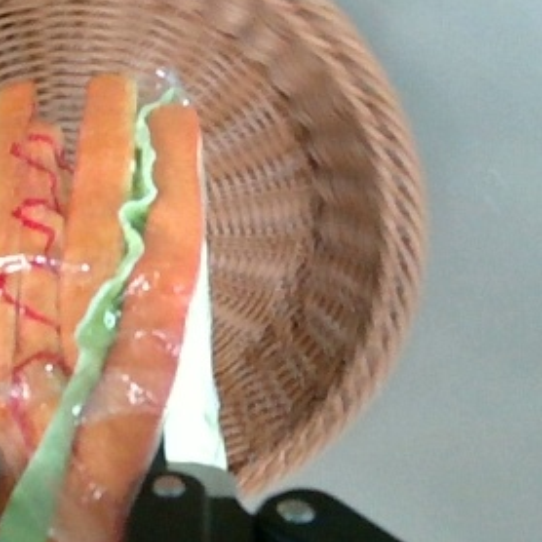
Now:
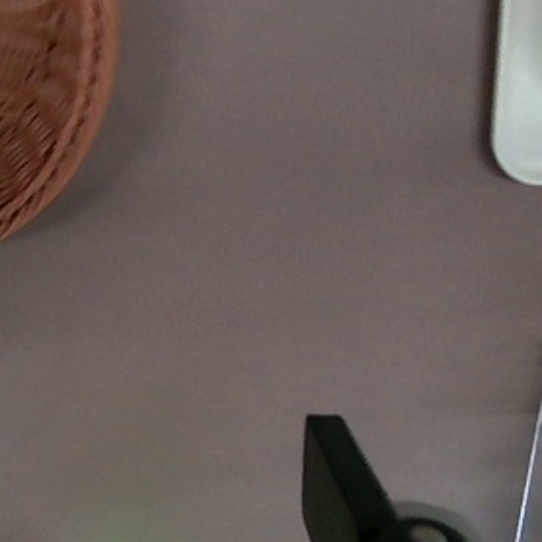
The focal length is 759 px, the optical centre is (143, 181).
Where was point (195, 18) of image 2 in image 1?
[424, 342]
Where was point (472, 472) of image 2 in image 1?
out of view
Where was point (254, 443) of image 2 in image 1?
out of view
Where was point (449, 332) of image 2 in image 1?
out of view
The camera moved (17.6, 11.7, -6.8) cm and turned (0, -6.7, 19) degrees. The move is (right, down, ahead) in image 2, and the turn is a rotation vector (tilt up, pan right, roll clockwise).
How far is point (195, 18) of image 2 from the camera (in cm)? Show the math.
In image 1: (424, 342)
Lens distortion: small
Corrected for the turn = (424, 342) rotated by (0, 6.7, -19) degrees = (569, 230)
Shift in x = 569 - 195 = 374 px
Pixels from centre = 569 - 143 = 426 px
Depth = (focal length · move right - pixels from centre · move ahead) / shift = (759 · 17.6 - 426 · (-6.8)) / 374 = (13358.4 - (-2896.8)) / 374 = 16255.2 / 374 = 43.5 cm
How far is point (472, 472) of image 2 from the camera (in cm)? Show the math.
In image 1: out of view, so can't triangulate
Depth ≈ 56.0 cm
